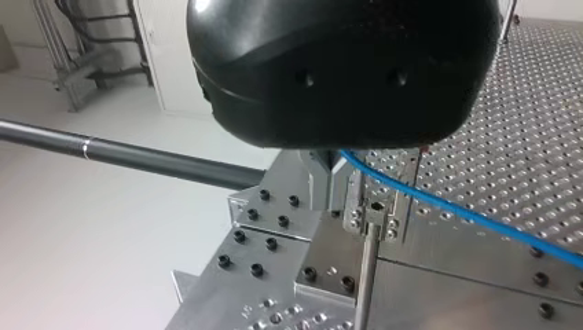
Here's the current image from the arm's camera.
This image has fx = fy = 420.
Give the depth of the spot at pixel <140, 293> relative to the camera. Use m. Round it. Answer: From the look of it, the spot at pixel <140, 293> is 1.17 meters from the camera.
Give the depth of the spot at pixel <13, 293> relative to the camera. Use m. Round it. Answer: From the look of it, the spot at pixel <13, 293> is 1.18 meters from the camera.
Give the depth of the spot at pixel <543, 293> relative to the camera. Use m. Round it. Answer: From the look of it, the spot at pixel <543, 293> is 0.32 meters from the camera.
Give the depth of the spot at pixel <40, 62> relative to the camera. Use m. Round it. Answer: From the look of it, the spot at pixel <40, 62> is 2.29 meters from the camera.
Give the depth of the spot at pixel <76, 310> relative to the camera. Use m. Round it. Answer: From the look of it, the spot at pixel <76, 310> is 1.14 meters from the camera.
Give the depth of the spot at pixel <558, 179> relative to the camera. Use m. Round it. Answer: From the look of it, the spot at pixel <558, 179> is 0.43 meters from the camera.
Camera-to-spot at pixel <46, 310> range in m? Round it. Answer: The camera is separated from the spot at pixel <46, 310> by 1.14 meters.
